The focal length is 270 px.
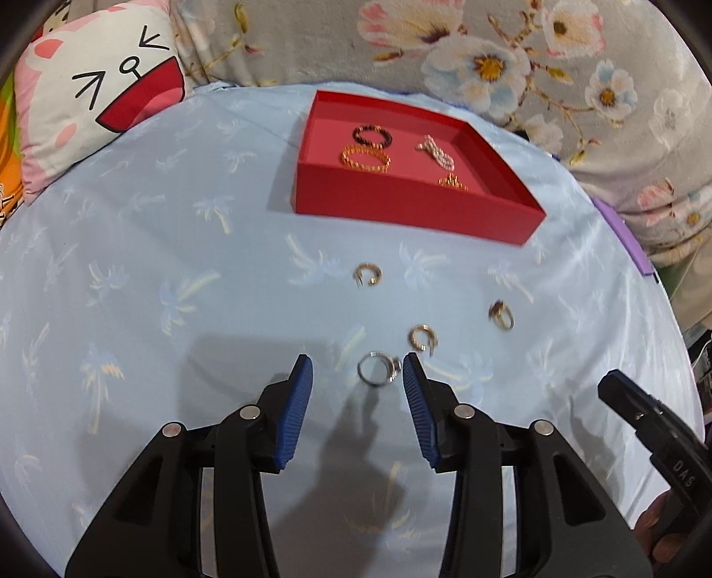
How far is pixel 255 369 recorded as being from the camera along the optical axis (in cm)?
13.6

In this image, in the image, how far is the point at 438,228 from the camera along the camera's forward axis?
23.6 cm

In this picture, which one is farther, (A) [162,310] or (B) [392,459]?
(A) [162,310]

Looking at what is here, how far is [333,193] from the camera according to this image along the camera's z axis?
20.1 centimetres

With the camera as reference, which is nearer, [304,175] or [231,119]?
[304,175]

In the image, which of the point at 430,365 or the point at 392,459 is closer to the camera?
the point at 392,459

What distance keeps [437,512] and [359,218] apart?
0.712ft

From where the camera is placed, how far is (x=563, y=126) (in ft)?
1.358

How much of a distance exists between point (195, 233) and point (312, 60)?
1.460 feet

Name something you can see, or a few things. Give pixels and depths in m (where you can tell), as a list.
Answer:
- blue sheet (177, 266): 0.162 m
- red tray (413, 208): 0.217 m
- silver ring (378, 367)
- gold ring (423, 336)

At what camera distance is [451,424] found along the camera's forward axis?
73 mm

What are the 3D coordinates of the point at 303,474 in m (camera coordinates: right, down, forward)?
(-0.026, 0.090, 0.108)

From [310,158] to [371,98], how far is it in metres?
0.162

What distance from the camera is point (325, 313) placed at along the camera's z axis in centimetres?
16.6

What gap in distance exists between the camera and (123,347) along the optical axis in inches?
4.70

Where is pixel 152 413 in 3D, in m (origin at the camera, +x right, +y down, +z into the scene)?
(-0.109, 0.067, 0.105)

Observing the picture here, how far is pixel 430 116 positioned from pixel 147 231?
1.318 ft

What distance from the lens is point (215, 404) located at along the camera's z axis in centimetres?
11.9
